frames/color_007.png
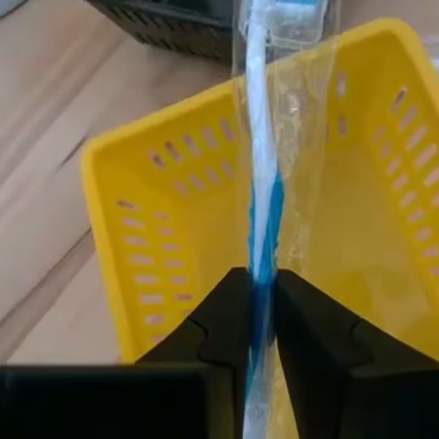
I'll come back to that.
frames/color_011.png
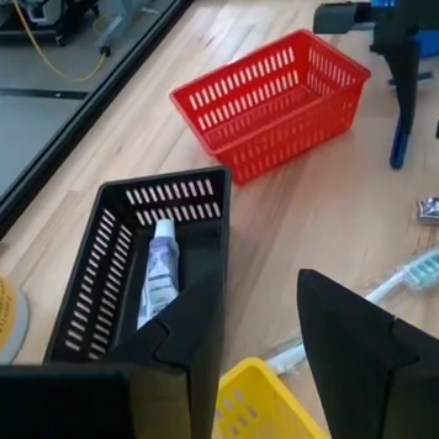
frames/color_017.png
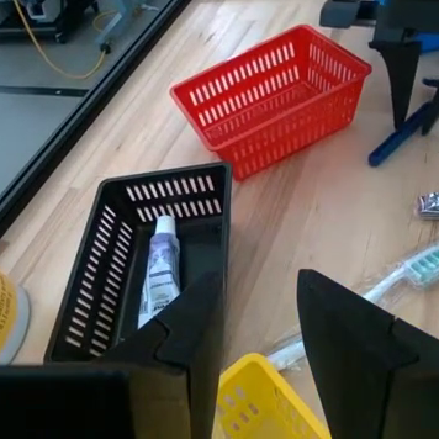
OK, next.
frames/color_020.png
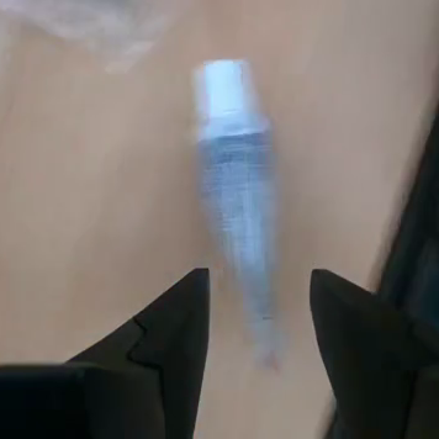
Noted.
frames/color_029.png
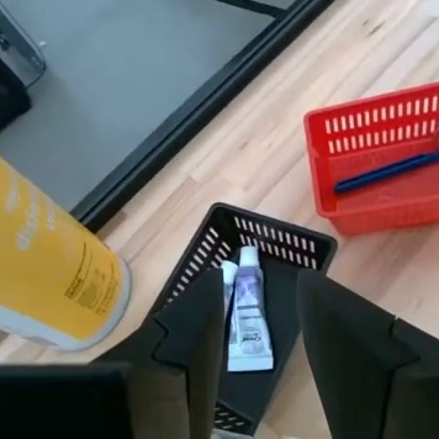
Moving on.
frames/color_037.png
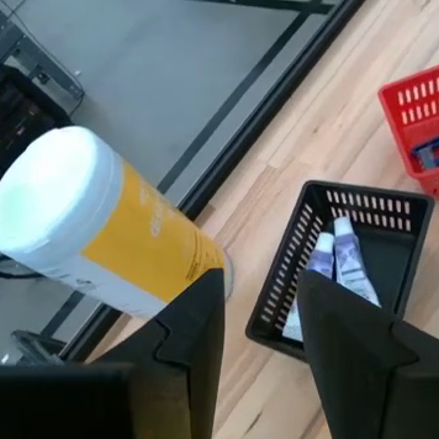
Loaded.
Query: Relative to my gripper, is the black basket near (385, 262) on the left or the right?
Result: right
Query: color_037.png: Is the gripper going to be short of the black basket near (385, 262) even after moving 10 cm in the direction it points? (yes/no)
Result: yes
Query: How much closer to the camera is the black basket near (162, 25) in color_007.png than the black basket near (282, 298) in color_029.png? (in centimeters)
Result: 16.1
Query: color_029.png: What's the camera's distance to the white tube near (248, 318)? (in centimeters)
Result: 31.9
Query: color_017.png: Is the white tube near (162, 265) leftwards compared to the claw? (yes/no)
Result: yes
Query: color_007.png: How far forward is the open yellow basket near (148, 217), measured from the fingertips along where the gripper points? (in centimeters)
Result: 5.1
